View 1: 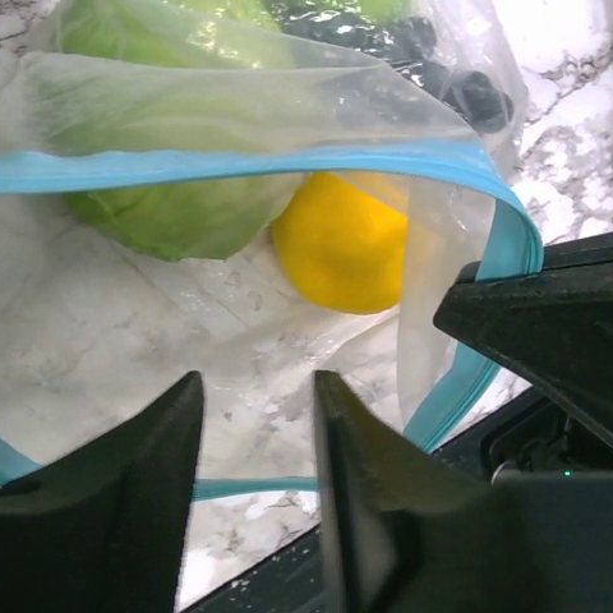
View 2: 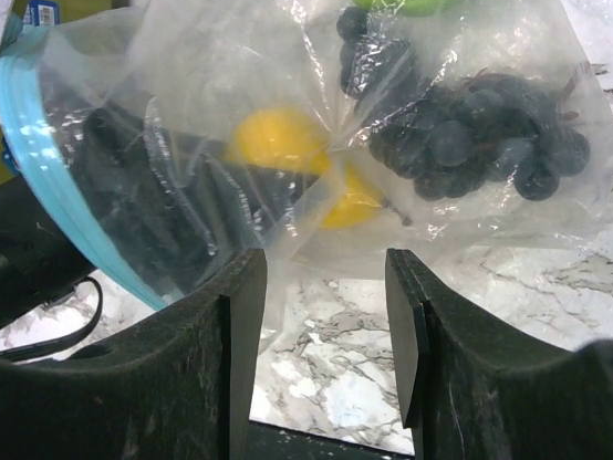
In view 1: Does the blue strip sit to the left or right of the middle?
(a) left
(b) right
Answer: b
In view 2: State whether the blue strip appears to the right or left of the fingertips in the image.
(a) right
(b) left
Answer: b
